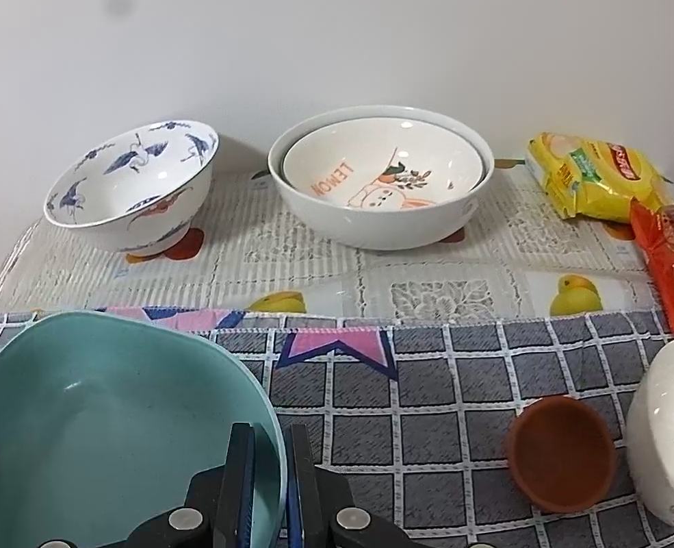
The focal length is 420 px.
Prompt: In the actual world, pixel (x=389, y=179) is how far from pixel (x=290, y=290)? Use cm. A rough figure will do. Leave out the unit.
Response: 16

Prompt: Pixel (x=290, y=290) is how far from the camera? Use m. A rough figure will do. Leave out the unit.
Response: 0.33

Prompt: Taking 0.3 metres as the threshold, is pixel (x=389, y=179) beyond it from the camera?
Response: yes

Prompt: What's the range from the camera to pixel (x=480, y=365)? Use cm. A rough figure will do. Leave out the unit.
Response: 27

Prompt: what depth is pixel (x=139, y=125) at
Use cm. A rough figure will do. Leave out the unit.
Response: 43

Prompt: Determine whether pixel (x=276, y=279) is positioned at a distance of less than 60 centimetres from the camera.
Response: yes

